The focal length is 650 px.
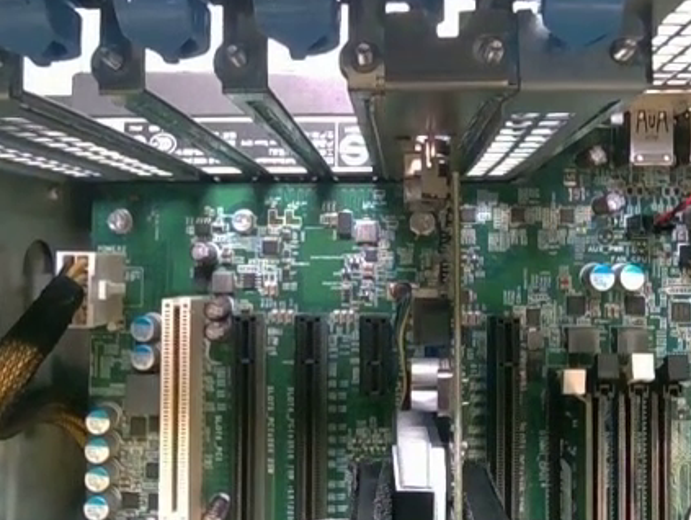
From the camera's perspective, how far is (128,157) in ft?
0.566

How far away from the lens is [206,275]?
21.5 cm

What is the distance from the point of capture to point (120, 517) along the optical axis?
215 mm

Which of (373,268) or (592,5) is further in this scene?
(373,268)

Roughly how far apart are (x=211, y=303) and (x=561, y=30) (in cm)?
14.9

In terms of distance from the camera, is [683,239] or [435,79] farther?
[683,239]

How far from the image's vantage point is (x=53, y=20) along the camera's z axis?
0.313ft

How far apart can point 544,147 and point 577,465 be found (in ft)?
0.355

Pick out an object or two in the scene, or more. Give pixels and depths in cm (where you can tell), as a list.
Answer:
- green motherboard (570, 314): 20.4 cm
- gpu (453, 314)

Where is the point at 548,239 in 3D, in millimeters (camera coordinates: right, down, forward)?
(66, -7, 206)

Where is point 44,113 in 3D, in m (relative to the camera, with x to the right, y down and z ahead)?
(-0.056, -0.027, 0.121)

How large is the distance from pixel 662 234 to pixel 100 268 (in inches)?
6.96

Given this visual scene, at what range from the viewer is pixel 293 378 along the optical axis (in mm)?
212

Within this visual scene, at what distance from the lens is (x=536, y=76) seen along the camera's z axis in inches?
3.89

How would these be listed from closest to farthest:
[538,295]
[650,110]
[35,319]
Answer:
1. [35,319]
2. [650,110]
3. [538,295]

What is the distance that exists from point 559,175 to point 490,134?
0.085m

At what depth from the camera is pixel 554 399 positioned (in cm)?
20.4

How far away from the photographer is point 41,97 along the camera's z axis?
112 mm
